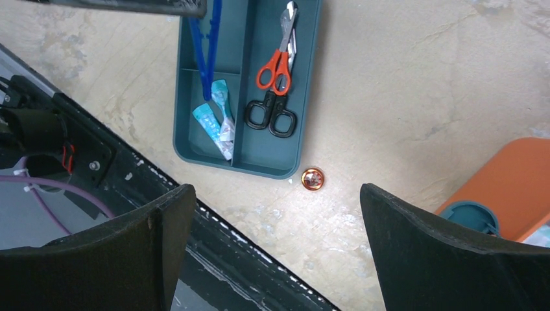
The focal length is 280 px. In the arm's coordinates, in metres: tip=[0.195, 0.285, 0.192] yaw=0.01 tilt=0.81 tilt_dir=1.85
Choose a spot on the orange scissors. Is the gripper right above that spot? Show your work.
Orange scissors: pixel (275, 67)
Spot straight below the gripper: (322, 154)
Offset right in the picture ≈ -0.051 m
Offset up in the picture ≈ 0.098 m
Picture right, in the arm's axes = (cos(yaw), sin(yaw)) = (cos(0.01), sin(0.01)) = (1.000, 0.010)
Picture up, in the arm's axes = (-sin(yaw), cos(yaw)) = (-0.010, 1.000)
Move = offset right * picture right + offset up * picture up = -0.051 * (1.000, 0.010) + 0.098 * (-0.010, 1.000) = (-0.052, 0.097) m
Goal = tip + move = (0.195, 0.285) + (-0.052, 0.097) = (0.143, 0.382) m
Distance to move = sqrt((-0.052)^2 + 0.097^2) = 0.110 m
Lined up (within 0.02 m)? 0.110 >= 0.02, so no
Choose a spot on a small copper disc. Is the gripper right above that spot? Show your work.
Small copper disc: pixel (312, 176)
Spot straight below the gripper: (322, 154)
Offset right in the picture ≈ -0.011 m
Offset up in the picture ≈ -0.026 m
Picture right, in the arm's axes = (cos(yaw), sin(yaw)) = (cos(0.01), sin(0.01)) = (1.000, 0.010)
Picture up, in the arm's axes = (-sin(yaw), cos(yaw)) = (-0.010, 1.000)
Move = offset right * picture right + offset up * picture up = -0.011 * (1.000, 0.010) + (-0.026) * (-0.010, 1.000) = (-0.011, -0.026) m
Goal = tip + move = (0.195, 0.285) + (-0.011, -0.026) = (0.184, 0.259) m
Distance to move = sqrt((-0.011)^2 + (-0.026)^2) = 0.028 m
Lined up (within 0.02 m)? 0.028 >= 0.02, so no
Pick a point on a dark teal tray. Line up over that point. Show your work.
Dark teal tray: pixel (266, 153)
Spot straight below the gripper: (322, 154)
Offset right in the picture ≈ -0.067 m
Offset up in the picture ≈ 0.000 m
Picture right, in the arm's axes = (cos(yaw), sin(yaw)) = (cos(0.01), sin(0.01)) = (1.000, 0.010)
Picture up, in the arm's axes = (-sin(yaw), cos(yaw)) = (-0.010, 1.000)
Move = offset right * picture right + offset up * picture up = -0.067 * (1.000, 0.010) + 0.000 * (-0.010, 1.000) = (-0.067, -0.001) m
Goal = tip + move = (0.195, 0.285) + (-0.067, -0.001) = (0.128, 0.284) m
Distance to move = sqrt((-0.067)^2 + (-0.001)^2) = 0.067 m
Lined up before the move (within 0.02 m)? 0.067 >= 0.02, so no
